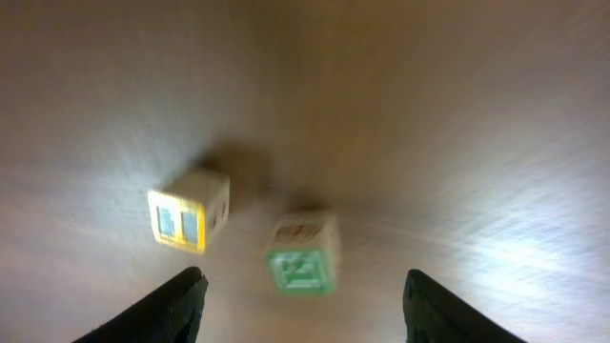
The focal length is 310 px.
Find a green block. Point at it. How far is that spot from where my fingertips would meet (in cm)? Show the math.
Where the fingertips would meet: at (301, 284), depth ≈ 9.5 cm
Green block: at (299, 266), depth ≈ 15.1 cm
Forward = object depth - fingertip depth = 15.1 - 9.5 = 5.6 cm
Right of the fingertips ≈ -0.1 cm
Down from the fingertips ≈ 1.2 cm
Distance = √(forward² + right² + down²) = √(5.6² + (-0.1)² + 1.2²) = 5.7 cm
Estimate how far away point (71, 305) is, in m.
0.274
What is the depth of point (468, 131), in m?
0.135
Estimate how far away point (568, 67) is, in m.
0.116
